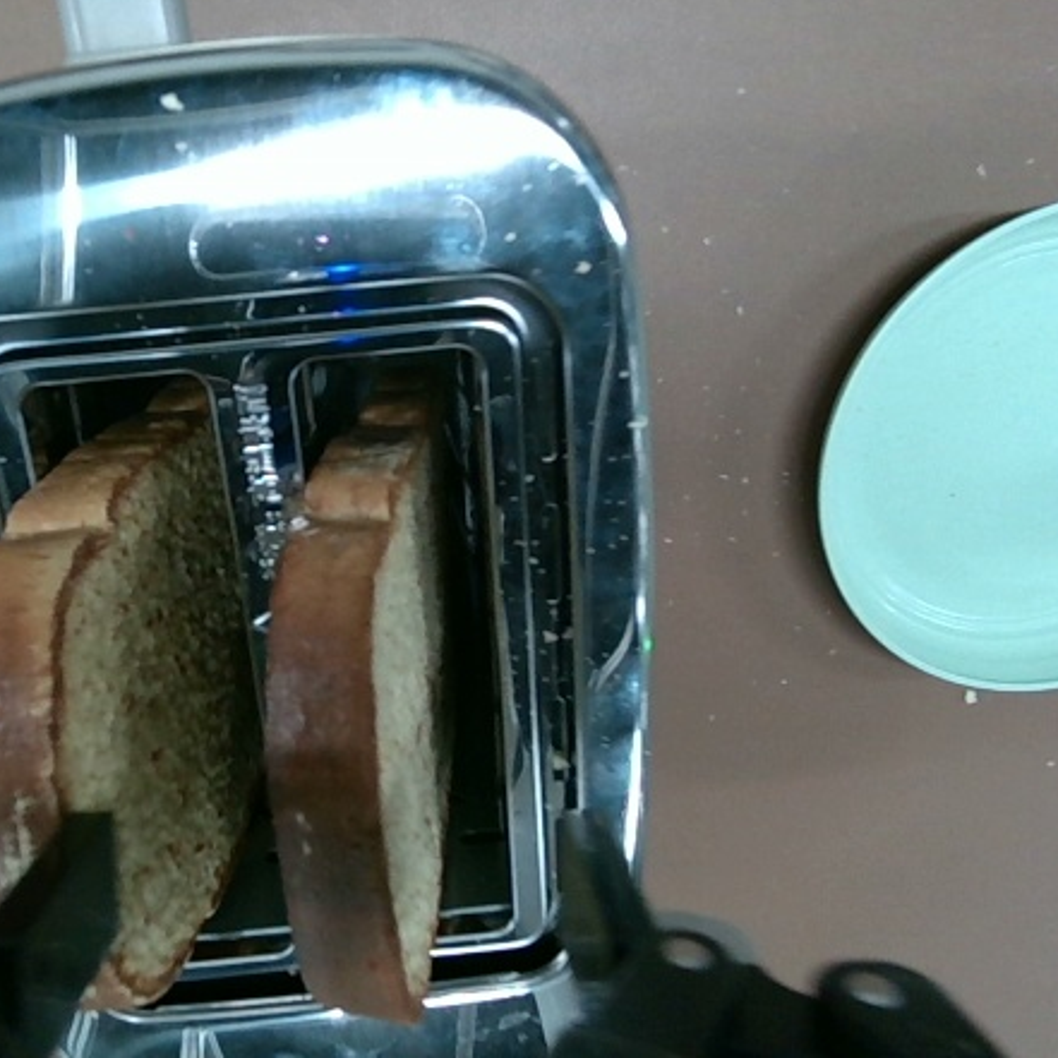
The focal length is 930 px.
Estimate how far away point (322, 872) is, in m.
0.15
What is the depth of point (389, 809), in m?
0.15
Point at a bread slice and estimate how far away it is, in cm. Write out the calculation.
Position in the image: (97, 692)
Endpoints: (63, 462), (140, 1004)
Apparent size = sqrt((140 - 63)**2 + (1004 - 462)**2) = 547 px
True size ~ 10.5 cm
Distance from the camera = focal length * true size / apparent size = 930 * 10.5 / 547 = 17.9 cm
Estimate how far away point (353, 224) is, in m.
0.17
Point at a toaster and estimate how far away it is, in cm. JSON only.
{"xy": [274, 219], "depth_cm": 16.5}
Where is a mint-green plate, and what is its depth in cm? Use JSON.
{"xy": [989, 469], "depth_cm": 37.6}
